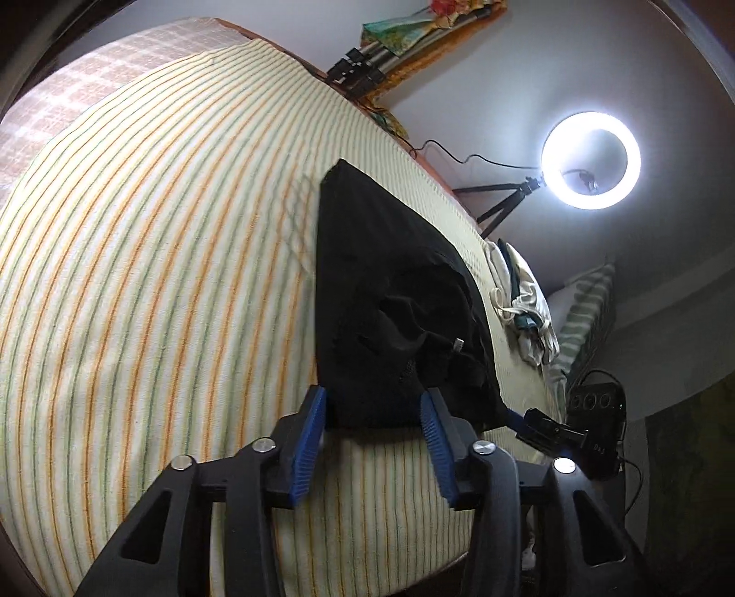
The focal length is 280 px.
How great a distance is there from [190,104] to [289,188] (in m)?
0.11

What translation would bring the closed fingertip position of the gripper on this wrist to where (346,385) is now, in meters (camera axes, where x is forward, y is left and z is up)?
(0.018, 0.013, -0.005)

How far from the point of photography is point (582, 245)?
73.7cm

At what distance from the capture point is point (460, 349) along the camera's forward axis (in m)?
0.20

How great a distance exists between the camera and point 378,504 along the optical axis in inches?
5.71

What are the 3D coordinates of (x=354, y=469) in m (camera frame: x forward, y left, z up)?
(0.145, 0.009, -0.091)

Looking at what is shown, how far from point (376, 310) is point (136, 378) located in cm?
13.4

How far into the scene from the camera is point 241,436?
4.22 inches

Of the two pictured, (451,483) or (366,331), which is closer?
(451,483)

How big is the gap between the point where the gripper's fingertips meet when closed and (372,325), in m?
0.04

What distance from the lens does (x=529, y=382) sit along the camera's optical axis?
19.30 inches

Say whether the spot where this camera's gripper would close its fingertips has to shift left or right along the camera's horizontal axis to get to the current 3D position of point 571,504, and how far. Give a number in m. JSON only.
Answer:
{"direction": "right", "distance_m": 0.053}

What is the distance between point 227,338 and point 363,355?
0.07 meters

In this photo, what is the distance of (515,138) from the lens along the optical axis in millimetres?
455

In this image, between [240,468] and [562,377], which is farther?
[562,377]

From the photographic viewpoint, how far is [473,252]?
48.3cm

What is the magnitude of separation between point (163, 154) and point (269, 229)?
0.09 m

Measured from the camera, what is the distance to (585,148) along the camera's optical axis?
0.41 meters

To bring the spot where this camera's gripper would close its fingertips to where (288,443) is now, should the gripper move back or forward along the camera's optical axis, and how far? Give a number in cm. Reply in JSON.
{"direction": "back", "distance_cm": 4.9}

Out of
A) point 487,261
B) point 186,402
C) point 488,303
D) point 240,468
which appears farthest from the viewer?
point 487,261

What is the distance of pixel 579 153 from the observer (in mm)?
423

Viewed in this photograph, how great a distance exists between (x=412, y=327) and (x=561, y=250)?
0.88m

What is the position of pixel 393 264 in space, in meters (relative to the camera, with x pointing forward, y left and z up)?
(0.189, -0.016, 0.032)

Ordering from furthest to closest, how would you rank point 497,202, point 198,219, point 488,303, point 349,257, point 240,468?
1. point 497,202
2. point 488,303
3. point 349,257
4. point 198,219
5. point 240,468

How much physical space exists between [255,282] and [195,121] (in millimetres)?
135

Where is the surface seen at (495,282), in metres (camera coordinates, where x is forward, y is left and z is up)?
(0.518, -0.249, 0.058)
